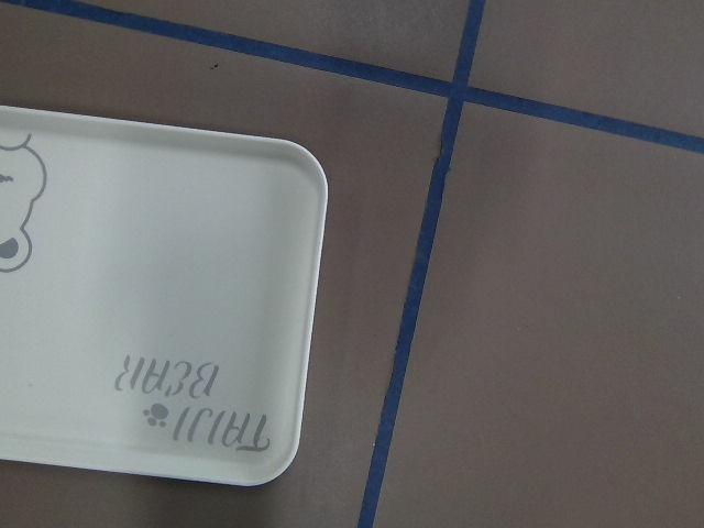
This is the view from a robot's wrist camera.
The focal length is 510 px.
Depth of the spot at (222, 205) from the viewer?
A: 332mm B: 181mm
A
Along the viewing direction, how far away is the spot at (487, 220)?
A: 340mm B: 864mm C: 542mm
A
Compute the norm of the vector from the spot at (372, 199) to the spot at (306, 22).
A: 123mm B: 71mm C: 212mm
A
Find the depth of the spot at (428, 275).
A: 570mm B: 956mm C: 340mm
C
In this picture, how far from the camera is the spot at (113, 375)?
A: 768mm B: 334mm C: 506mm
B
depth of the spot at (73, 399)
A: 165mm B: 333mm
B
